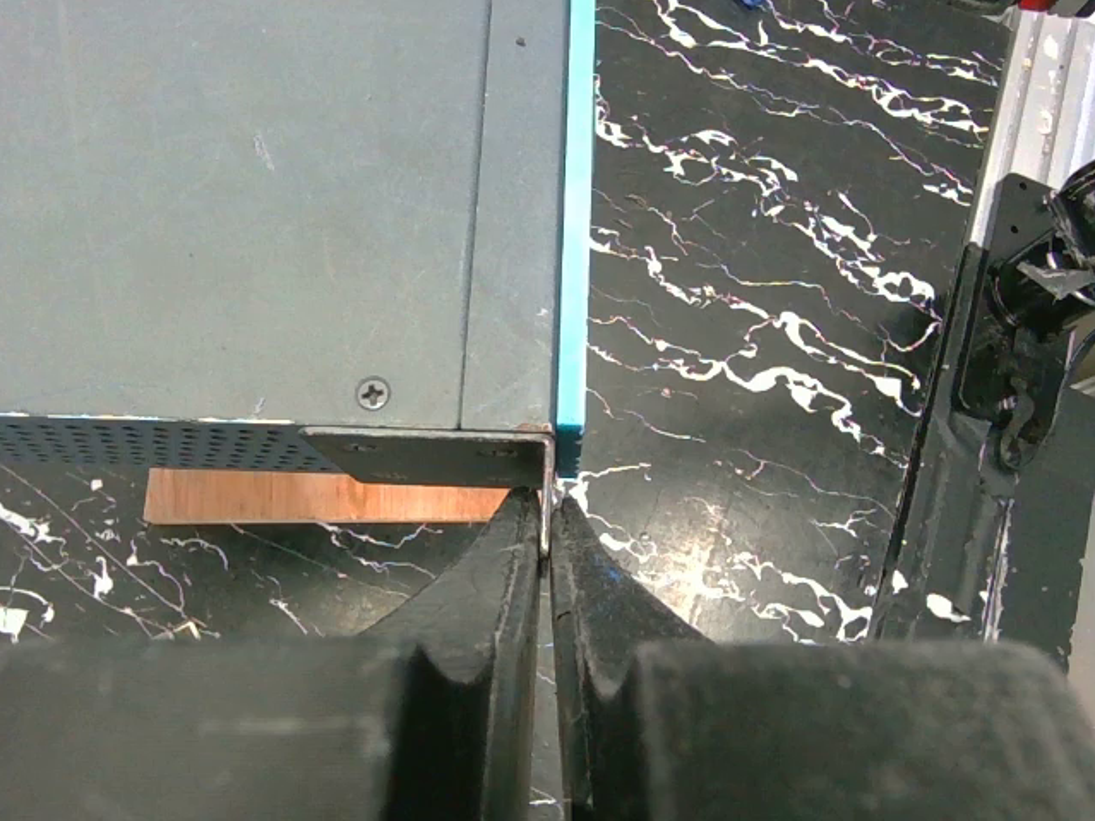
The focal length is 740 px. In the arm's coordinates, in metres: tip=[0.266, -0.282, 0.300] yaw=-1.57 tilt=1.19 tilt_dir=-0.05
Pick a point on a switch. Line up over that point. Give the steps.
Switch: pixel (153, 189)
Where the gripper would land: (543, 504)
Offset right in the picture ~ -0.073 m
Offset up in the picture ~ 0.048 m
Picture right, in the arm's axes = (cos(yaw), sin(yaw)) = (cos(-1.57), sin(-1.57)) = (0.001, -1.000)
Picture up, in the arm's axes = (-sin(yaw), cos(yaw)) = (1.000, 0.001)
Move = offset right * picture right + offset up * picture up = -0.073 * (0.001, -1.000) + 0.048 * (1.000, 0.001) = (0.048, 0.073) m
Target = tip + move = (0.266, -0.282) + (0.048, 0.073) = (0.314, -0.209) m
Length of the move = sqrt(0.048**2 + 0.073**2) = 0.087 m
Lined up to begin with (within 0.02 m)? 0.087 >= 0.02, so no
